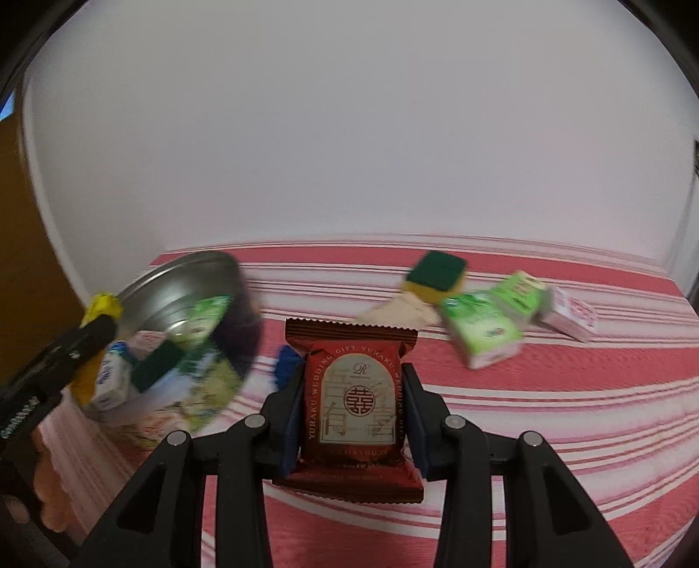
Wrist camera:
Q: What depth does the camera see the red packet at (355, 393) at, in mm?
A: Approximately 95 mm.
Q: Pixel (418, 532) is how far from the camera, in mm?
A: Looks like 127 mm.
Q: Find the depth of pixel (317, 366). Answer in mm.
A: Somewhere near 100 mm.
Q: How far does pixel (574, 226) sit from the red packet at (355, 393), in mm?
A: Around 465 mm, point to point.
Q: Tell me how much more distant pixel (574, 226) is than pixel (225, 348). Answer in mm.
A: It's 119 mm farther away.
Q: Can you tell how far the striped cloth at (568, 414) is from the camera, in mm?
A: Estimated at 164 mm.
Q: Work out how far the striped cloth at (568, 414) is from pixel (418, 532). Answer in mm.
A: 151 mm
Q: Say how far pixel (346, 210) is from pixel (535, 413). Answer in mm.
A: That's roughly 382 mm.
